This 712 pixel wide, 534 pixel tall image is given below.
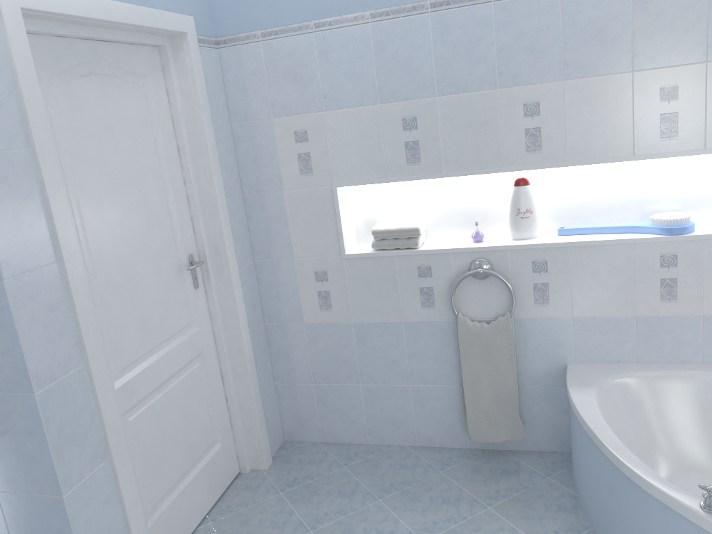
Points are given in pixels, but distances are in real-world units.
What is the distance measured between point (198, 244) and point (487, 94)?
4.62 feet

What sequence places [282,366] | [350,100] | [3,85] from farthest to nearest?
[282,366]
[350,100]
[3,85]

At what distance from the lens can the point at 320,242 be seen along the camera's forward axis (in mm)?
2929

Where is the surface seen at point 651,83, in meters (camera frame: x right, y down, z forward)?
(1.13, -0.70, 2.37)

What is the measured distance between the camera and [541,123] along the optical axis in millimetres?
2513

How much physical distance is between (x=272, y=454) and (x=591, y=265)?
5.91 ft

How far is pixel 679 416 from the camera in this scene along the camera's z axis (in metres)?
2.54

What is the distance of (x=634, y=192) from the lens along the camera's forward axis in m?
2.66

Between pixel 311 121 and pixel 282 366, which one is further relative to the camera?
pixel 282 366

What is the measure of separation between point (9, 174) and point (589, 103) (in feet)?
6.75

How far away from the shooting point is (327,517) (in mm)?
2628

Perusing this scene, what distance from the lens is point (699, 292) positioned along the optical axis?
8.27ft

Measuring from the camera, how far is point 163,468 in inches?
97.2

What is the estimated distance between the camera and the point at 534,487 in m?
2.66

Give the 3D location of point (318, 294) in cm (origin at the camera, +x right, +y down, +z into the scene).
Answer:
(-18, 13, 301)

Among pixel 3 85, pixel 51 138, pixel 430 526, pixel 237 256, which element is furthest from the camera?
pixel 237 256

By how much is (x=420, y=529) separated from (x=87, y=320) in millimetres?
1520

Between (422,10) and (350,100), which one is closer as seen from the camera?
(422,10)

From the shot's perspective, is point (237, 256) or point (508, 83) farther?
point (237, 256)

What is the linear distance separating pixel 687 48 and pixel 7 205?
2.36m

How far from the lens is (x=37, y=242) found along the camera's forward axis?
176 cm

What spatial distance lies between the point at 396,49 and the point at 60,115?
134cm

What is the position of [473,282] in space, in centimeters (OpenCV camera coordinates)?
(53, 7, 278)
